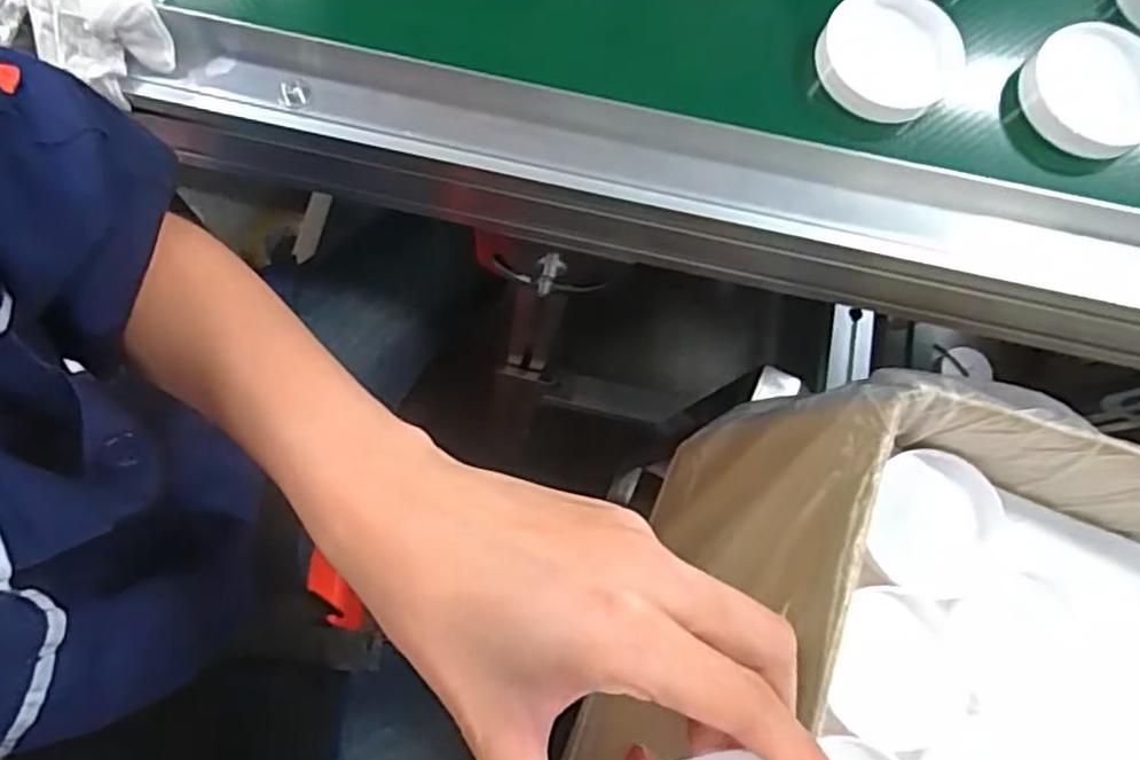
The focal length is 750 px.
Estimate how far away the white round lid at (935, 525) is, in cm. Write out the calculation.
Edges: (935, 451), (935, 601)
Actual size ≈ 8.3 cm
Apparent size = 601 - 451 = 150 px
Distance = focal length × actual size / apparent size = 750 × 8.3 / 150 = 41.5 cm
